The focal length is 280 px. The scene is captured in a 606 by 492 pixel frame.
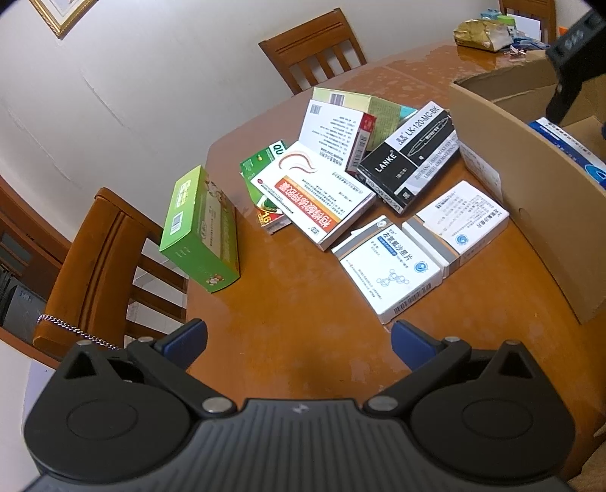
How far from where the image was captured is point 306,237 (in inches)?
12.04

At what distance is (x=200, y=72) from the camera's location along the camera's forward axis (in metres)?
0.861

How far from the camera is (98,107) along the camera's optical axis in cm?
83.3

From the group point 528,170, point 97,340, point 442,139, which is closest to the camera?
point 528,170

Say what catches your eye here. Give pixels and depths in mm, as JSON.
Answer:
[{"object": "cardboard box wall", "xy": [530, 197], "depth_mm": 151}, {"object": "green box", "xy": [200, 235], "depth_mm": 270}, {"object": "black LANKE pen box", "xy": [412, 155], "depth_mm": 253}, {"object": "wooden table", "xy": [303, 310], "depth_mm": 256}]

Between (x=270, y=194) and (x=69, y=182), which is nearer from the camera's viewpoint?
(x=270, y=194)

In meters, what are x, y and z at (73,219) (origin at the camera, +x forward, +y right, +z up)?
(1.126, -1.211, 0.206)

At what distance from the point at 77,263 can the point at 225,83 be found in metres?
0.882

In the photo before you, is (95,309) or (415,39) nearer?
(95,309)

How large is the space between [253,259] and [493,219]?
0.252 metres

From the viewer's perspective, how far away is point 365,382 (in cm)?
19.4

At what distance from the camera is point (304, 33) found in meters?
0.787

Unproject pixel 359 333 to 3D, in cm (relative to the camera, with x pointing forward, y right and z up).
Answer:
(21.9, 4.5, -6.0)

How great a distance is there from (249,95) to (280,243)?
36.57 inches

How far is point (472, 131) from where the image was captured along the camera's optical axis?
0.193 meters

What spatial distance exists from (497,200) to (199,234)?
0.950ft

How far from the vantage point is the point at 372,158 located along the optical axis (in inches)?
10.10

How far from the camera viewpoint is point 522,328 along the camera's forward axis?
0.517ft
